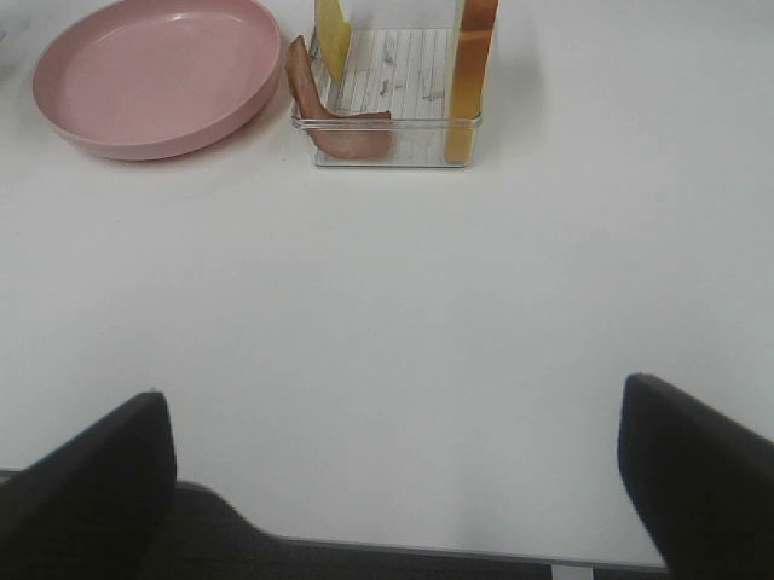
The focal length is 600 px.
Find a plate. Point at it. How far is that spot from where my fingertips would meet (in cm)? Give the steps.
Where the fingertips would meet: at (388, 425), depth ≈ 12.0 cm
Plate: at (151, 79), depth ≈ 51.4 cm
Ahead = object depth - fingertip depth = 51.4 - 12.0 = 39.4 cm
Right of the fingertips ≈ -19.9 cm
Down from the fingertips ≈ -19.1 cm
Straight-line distance = sqrt(ahead^2 + right^2 + down^2) = sqrt(39.4^2 + (-19.9)^2 + (-19.1)^2) = 48.1 cm
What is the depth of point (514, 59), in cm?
50.5
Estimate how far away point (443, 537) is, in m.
0.304
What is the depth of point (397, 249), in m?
0.404
